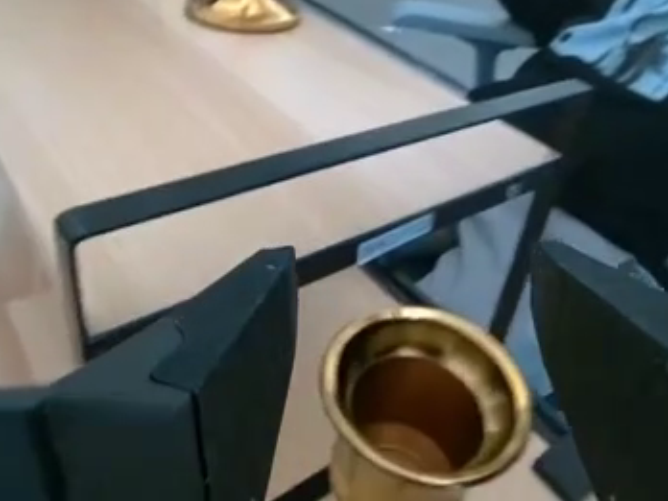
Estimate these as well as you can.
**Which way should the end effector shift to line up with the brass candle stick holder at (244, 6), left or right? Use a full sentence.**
Relative to the end effector, the brass candle stick holder at (244, 6) falls on the left.

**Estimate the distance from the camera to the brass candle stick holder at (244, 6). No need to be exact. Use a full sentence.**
The camera sees the brass candle stick holder at (244, 6) at a depth of 35cm.

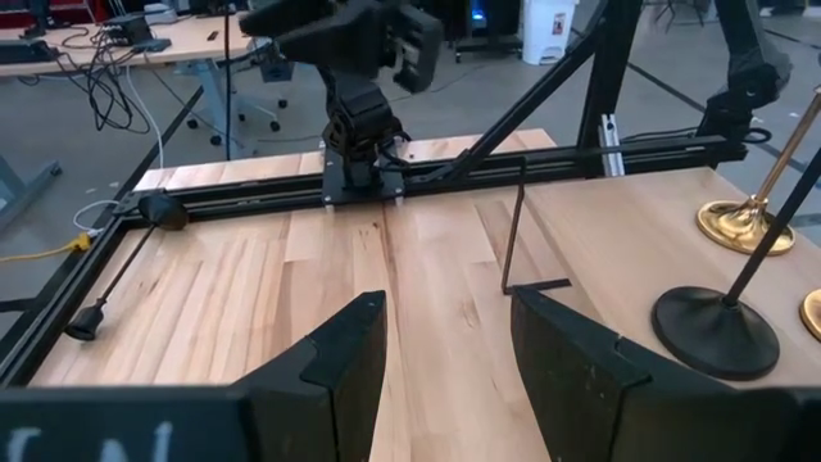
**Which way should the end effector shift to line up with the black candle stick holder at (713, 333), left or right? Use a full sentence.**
Relative to the end effector, the black candle stick holder at (713, 333) falls on the right.

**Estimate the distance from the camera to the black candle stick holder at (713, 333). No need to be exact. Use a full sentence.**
The camera sees the black candle stick holder at (713, 333) at a depth of 25cm.

